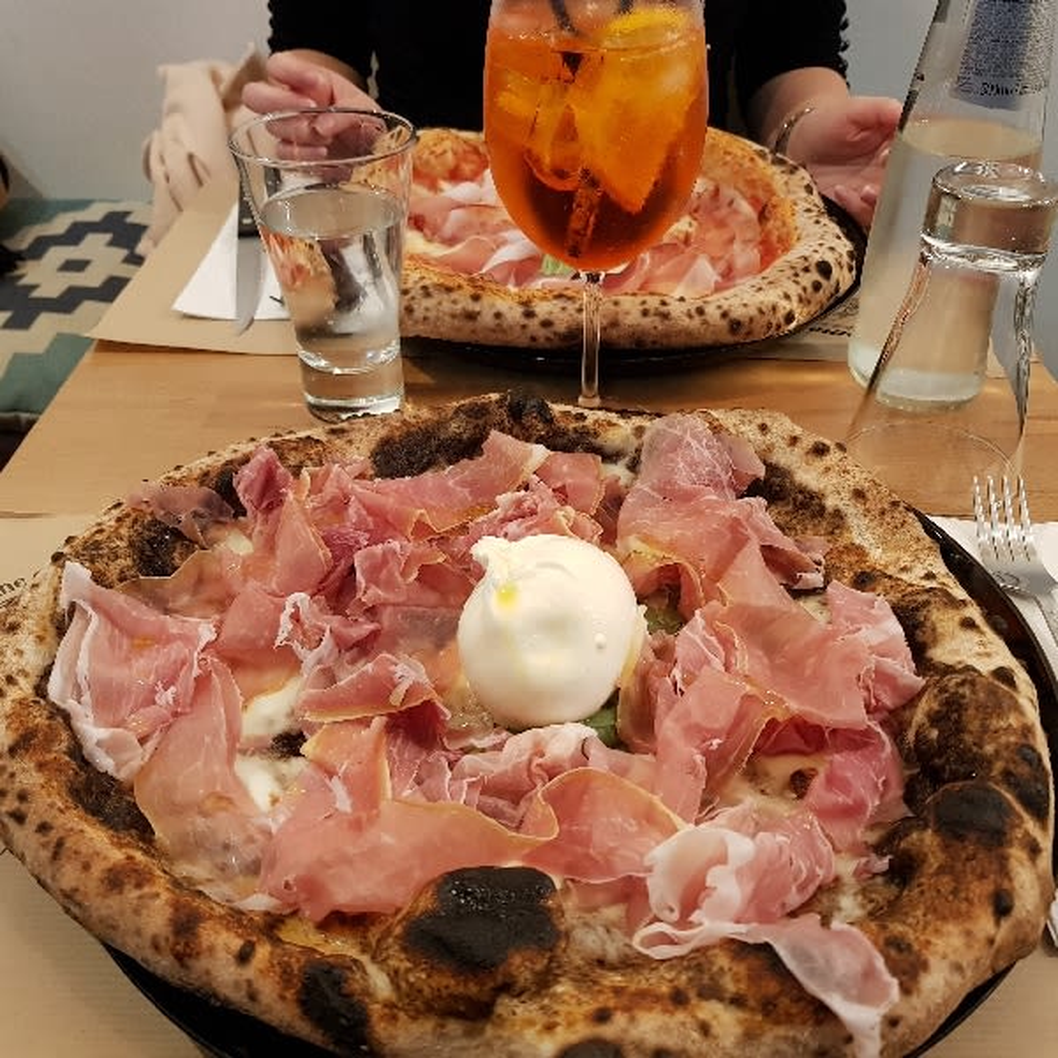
Operator: Does the prosciutto slice at (x=122, y=670) stretch wider than 28 millimeters? Yes or no?
Robot: Yes.
Operator: I'm about to grab the cutlery on table at (x=247, y=265). How wide is it? Answer in a sentence.
Robot: To grasp the cutlery on table at (x=247, y=265), the gripper must open about 16 millimeters.
